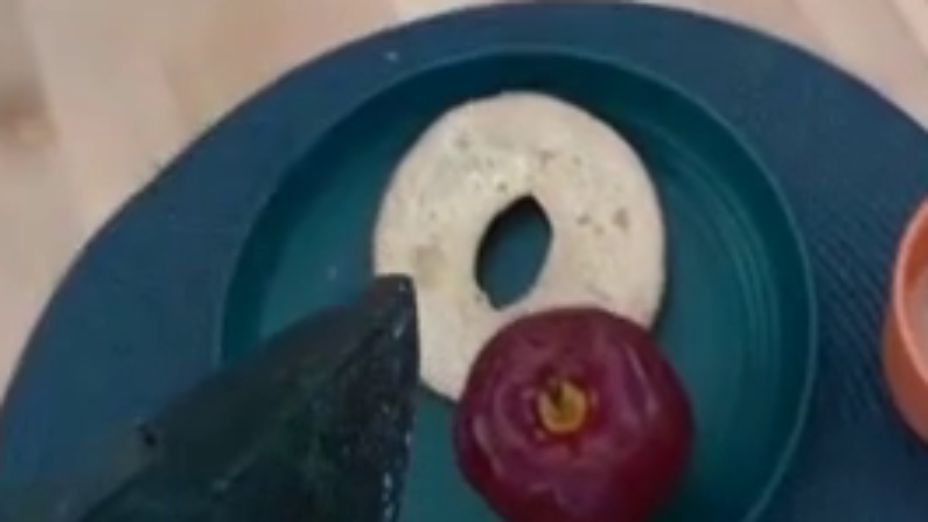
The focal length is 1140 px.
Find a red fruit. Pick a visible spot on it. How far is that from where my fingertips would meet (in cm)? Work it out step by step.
Where the fingertips would meet: pixel (721, 337), depth ≈ 10.9 cm
Red fruit: pixel (579, 401), depth ≈ 30.3 cm
Forward = object depth − fingertip depth = 30.3 − 10.9 = 19.4 cm
Right of the fingertips ≈ -1.9 cm
Down from the fingertips ≈ 5.0 cm
Distance = √(forward² + right² + down²) = √(19.4² + (-1.9)² + 5.0²) = 20.1 cm
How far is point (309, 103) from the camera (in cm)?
43.2
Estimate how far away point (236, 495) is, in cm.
6.7
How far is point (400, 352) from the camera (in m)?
0.099
